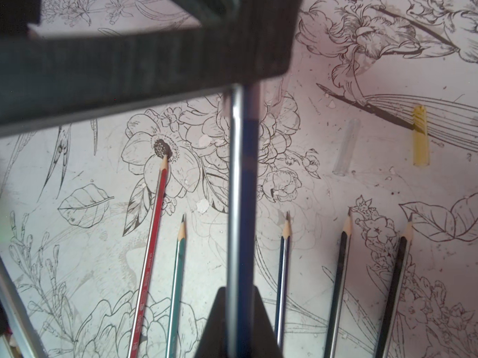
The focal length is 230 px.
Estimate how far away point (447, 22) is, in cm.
21.2
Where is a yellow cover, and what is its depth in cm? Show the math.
Pixel: (420, 137)
Edges: (420, 104), (421, 166)
Apparent size = sqrt((421 - 420)**2 + (166 - 104)**2) = 62 px
True size ~ 5.0 cm
Distance from the camera = focal length * true size / apparent size = 230 * 5.0 / 62 = 18.5 cm
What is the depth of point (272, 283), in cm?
18.7
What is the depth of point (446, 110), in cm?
19.5
